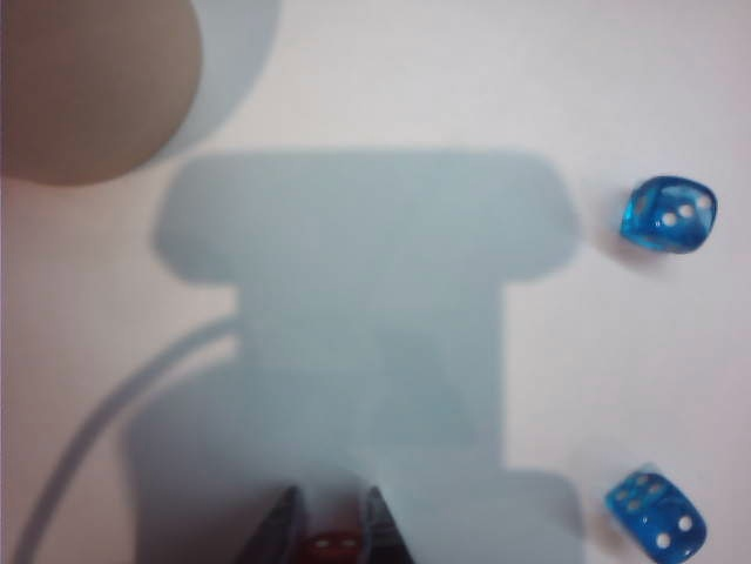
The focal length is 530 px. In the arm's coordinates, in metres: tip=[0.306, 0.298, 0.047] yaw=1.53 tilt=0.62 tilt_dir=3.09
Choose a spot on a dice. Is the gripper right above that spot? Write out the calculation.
Dice: at (671, 210)
Spot straight below the gripper: (338, 468)
Offset right in the image ~ 0.062 m
Offset up in the image ~ 0.052 m
Image right, in the arm's axes = (cos(yaw), sin(yaw)) = (cos(1.53), sin(1.53)) = (0.041, 0.999)
Image up, in the arm's axes = (-sin(yaw), cos(yaw)) = (-0.999, 0.041)
Move = offset right * image right + offset up * image up = 0.062 * (0.041, 0.999) + 0.052 * (-0.999, 0.041) = (-0.049, 0.064) m
Goal = tip + move = (0.306, 0.298) + (-0.049, 0.064) = (0.257, 0.362) m
Length of the move = sqrt((-0.049)**2 + 0.064**2) = 0.081 m
Lined up (within 0.02 m)? 0.081 >= 0.02, so no
